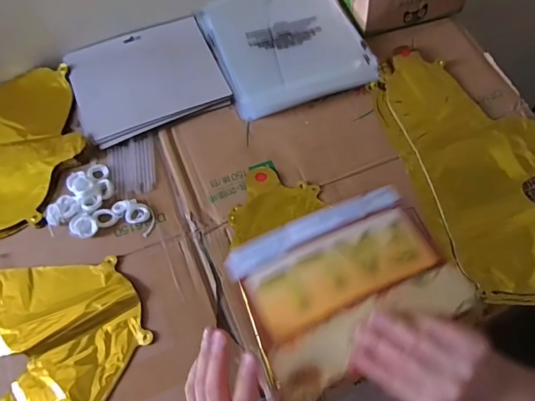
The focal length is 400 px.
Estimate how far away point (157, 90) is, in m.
0.56
